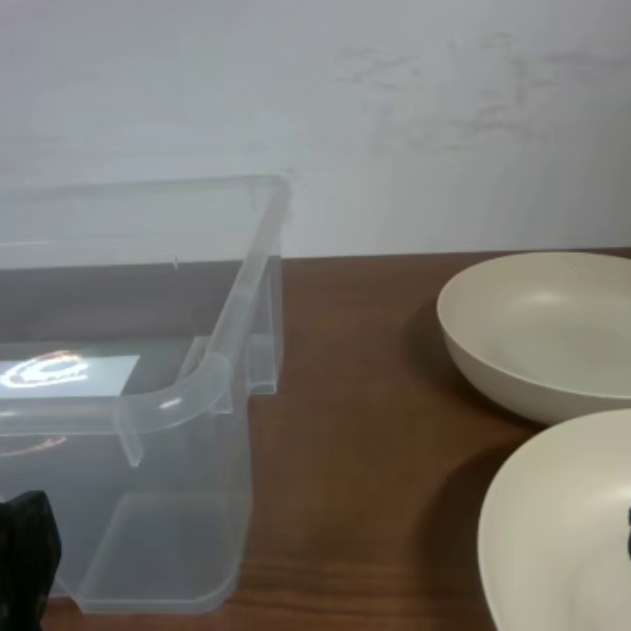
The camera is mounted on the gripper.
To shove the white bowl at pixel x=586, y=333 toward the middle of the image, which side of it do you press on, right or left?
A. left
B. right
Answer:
B.
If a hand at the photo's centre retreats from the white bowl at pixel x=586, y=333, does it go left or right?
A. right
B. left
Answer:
B.
